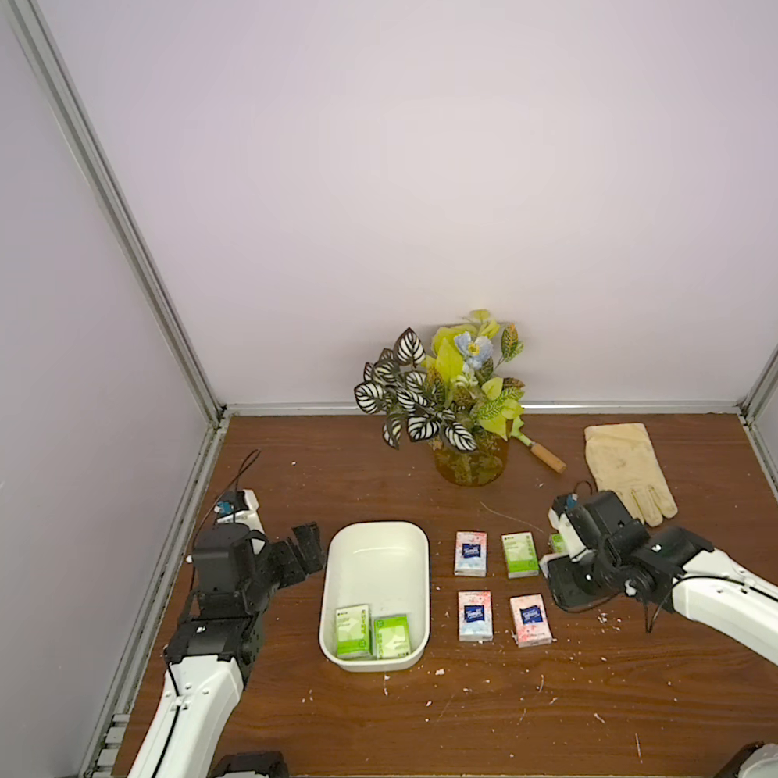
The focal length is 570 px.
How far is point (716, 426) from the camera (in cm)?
122.1
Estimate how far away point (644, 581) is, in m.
0.585
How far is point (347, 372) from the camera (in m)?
0.940
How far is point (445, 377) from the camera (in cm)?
96.8
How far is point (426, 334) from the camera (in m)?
1.038
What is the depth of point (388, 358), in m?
0.940
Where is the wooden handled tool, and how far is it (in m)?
(548, 459), 1.128 m
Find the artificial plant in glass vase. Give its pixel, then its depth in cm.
(453, 393), 94.5 cm
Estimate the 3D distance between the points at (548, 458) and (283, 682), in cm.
62.5
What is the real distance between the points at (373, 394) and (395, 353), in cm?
8.0
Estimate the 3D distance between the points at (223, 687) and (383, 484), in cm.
59.6
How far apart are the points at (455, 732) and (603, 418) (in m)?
0.711
